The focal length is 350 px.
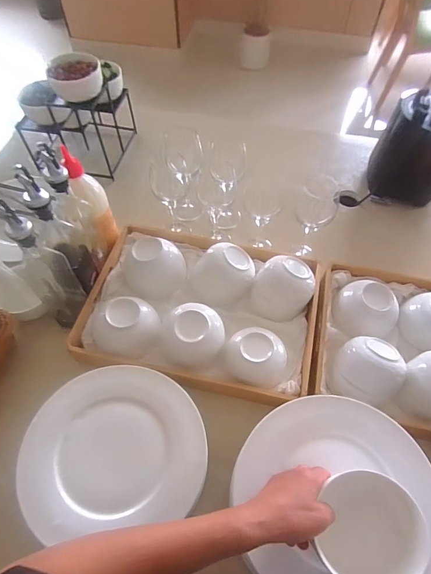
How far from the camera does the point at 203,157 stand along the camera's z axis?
717 mm

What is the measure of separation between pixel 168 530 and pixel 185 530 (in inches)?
0.58

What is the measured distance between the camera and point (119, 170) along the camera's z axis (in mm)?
897

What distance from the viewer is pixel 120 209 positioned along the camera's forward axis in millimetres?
906

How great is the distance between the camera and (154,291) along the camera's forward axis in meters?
0.663

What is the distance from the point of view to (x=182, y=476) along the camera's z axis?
440mm

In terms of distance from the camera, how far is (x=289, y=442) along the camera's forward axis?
440mm

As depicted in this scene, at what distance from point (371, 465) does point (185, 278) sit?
0.448m

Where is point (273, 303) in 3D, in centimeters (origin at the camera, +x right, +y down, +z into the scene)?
(10.7, 3.3, 63.9)

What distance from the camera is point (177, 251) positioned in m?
0.680

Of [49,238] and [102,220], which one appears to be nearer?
[49,238]

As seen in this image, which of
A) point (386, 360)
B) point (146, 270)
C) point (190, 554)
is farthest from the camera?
point (146, 270)

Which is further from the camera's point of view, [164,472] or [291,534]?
[164,472]

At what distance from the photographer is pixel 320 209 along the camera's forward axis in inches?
25.00

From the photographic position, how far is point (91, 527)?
40.7 cm

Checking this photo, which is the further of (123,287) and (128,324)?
(123,287)

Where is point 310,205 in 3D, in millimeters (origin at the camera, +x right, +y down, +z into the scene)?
(168, -141, 639)

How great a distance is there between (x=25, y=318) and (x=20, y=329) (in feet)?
0.069

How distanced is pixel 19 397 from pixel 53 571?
1.378ft

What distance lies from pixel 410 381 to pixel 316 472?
26.9 cm

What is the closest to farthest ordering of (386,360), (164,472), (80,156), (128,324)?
(164,472)
(386,360)
(128,324)
(80,156)

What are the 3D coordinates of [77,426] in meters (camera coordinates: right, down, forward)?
(-0.199, 0.201, 0.480)

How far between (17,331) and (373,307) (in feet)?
2.049
